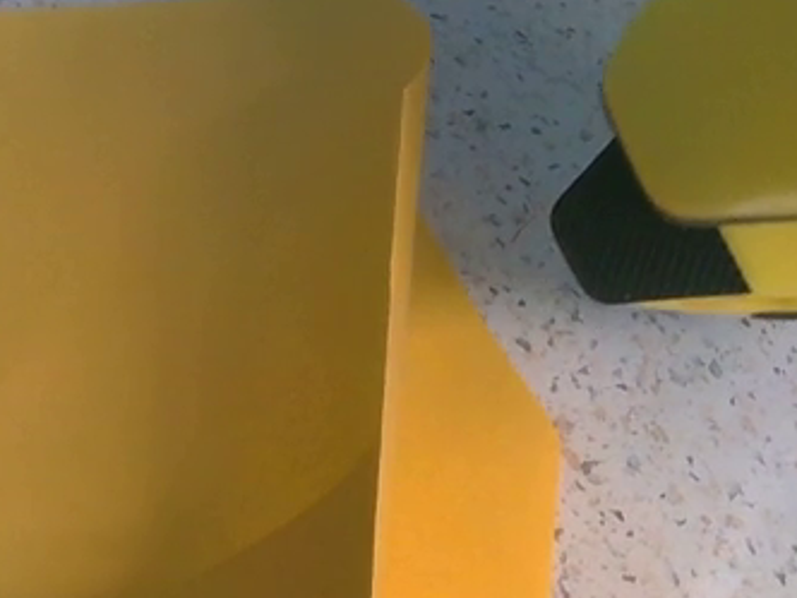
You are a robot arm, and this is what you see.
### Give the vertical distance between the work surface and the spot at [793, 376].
0.0 in

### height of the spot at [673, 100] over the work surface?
3.1 in

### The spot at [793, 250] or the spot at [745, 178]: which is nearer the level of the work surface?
the spot at [793, 250]

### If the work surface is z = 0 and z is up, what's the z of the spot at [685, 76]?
3.2 in

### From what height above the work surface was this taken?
4.7 in

